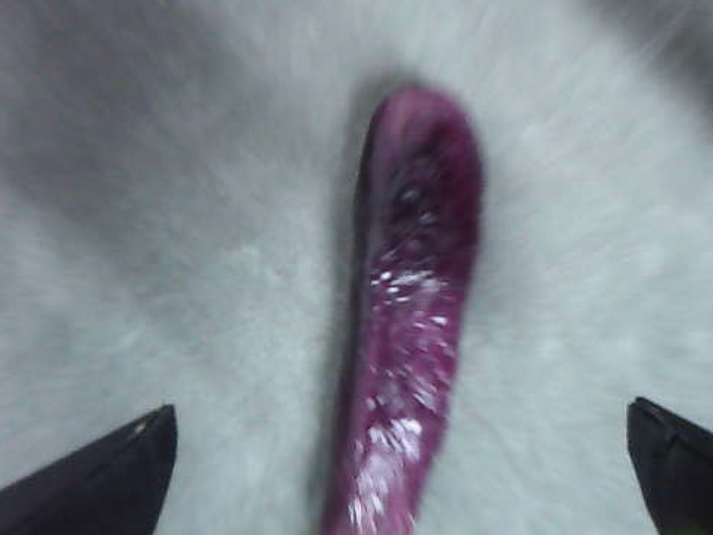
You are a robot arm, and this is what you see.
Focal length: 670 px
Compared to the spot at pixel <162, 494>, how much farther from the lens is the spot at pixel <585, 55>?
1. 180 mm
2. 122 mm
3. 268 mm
2. 122 mm
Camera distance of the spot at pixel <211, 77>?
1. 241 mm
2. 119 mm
1. 241 mm
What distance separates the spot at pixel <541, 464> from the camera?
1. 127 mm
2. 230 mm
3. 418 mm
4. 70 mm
2. 230 mm
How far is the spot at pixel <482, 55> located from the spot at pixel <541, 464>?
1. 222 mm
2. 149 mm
2. 149 mm
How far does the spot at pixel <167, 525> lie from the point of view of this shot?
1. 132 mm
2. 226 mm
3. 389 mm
2. 226 mm
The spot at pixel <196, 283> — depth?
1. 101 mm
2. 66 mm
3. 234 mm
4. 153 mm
3. 234 mm
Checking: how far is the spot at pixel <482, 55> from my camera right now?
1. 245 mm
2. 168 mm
1. 245 mm
